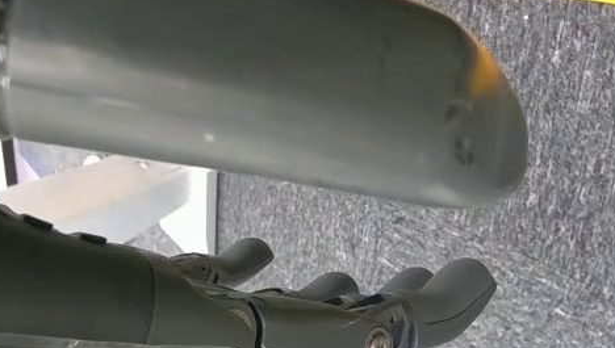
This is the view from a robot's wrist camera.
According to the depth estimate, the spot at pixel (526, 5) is 66.1 centimeters from the camera.
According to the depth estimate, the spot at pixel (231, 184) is 126.3 centimeters from the camera.
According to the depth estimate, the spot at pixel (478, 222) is 78.6 centimeters from the camera.
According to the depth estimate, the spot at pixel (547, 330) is 74.0 centimeters from the camera.
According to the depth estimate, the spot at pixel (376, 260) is 96.3 centimeters from the camera.
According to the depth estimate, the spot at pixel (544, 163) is 69.0 centimeters from the camera.
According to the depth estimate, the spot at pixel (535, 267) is 73.2 centimeters from the camera.
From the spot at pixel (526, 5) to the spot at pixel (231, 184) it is 77.2 centimeters.
